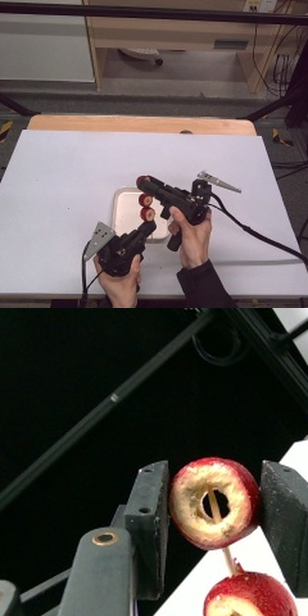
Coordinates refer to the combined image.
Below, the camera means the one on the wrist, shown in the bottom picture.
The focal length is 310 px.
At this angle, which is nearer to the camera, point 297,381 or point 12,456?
point 12,456

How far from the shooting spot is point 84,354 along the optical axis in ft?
3.988

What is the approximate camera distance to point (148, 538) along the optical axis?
7.1 centimetres

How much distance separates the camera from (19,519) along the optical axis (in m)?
1.108

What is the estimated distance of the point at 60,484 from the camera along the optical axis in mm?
1150

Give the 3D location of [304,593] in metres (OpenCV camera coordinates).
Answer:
(0.037, 0.032, 0.071)

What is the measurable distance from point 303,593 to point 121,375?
124.1 cm

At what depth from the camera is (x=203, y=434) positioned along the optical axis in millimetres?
1306

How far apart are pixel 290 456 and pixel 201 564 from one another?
0.265m

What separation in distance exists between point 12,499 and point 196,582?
82.1 cm

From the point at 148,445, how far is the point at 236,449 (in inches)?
15.50

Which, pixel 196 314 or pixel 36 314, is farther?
pixel 196 314

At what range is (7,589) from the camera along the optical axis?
0.191 ft

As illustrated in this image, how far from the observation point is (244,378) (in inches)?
54.18

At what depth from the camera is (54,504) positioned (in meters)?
1.141

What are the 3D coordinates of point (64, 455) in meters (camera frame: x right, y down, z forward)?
(-0.317, -0.023, 1.161)

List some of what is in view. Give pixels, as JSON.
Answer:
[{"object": "top fruit", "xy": [214, 504]}]

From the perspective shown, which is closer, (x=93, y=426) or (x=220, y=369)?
(x=93, y=426)
